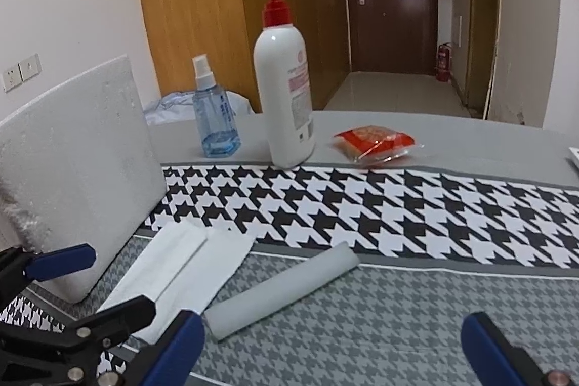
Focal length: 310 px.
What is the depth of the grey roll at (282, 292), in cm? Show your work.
Actual size: about 2.2 cm
Opposite edges: (274, 275), (289, 305)
Size in pixels = sqrt((289 - 274)^2 + (305 - 275)^2) = 34 px
Distance = focal length * actual size / size in pixels = 310 * 2.2 / 34 = 20.1 cm
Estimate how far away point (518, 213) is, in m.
0.241
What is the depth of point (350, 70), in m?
3.433
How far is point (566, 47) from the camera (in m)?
0.766
